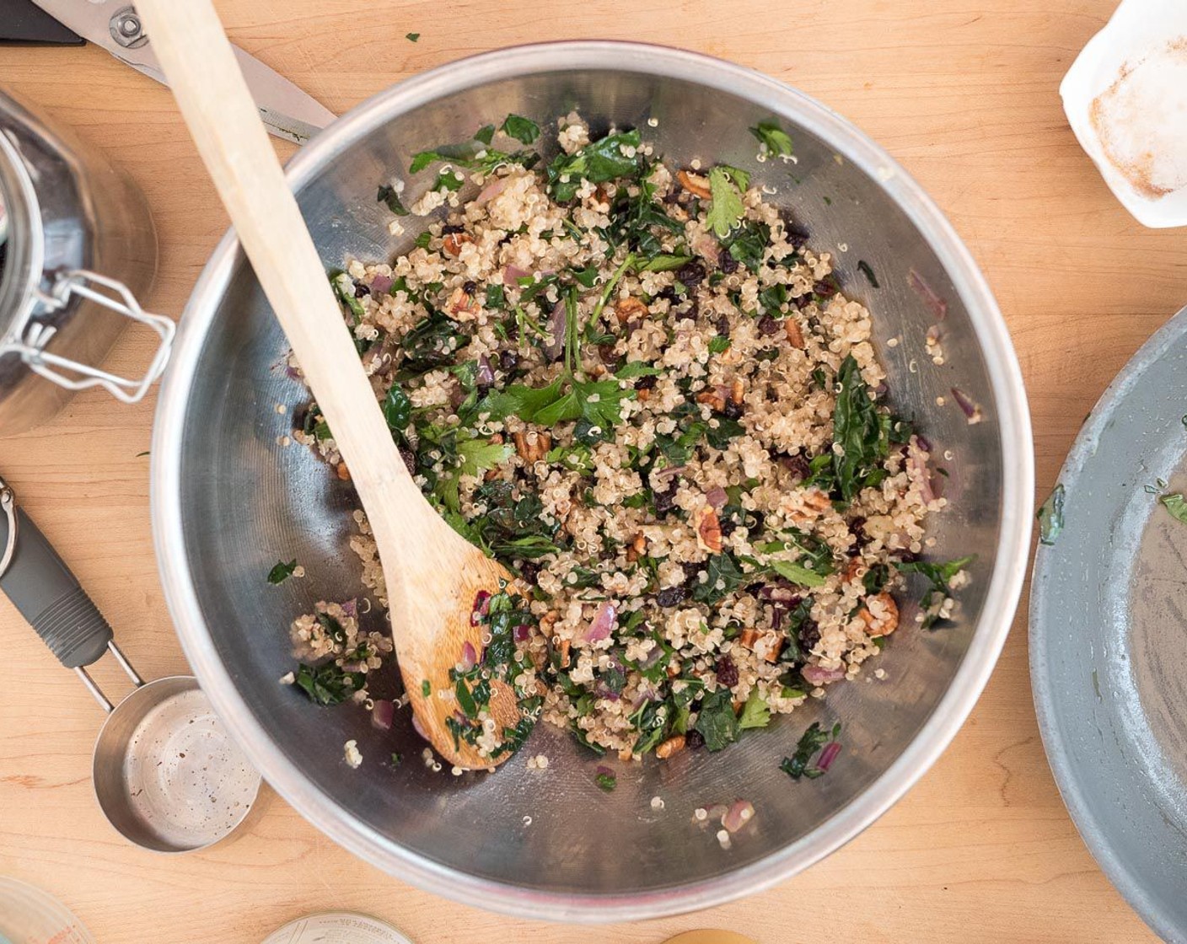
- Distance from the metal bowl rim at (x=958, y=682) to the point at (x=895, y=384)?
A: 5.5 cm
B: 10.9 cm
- B
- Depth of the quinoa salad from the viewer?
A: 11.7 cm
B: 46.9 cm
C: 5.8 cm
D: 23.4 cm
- B
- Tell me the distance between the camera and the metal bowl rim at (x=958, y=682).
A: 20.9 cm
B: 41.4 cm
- B
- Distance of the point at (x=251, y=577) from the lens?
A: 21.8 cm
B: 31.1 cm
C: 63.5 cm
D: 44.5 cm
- D
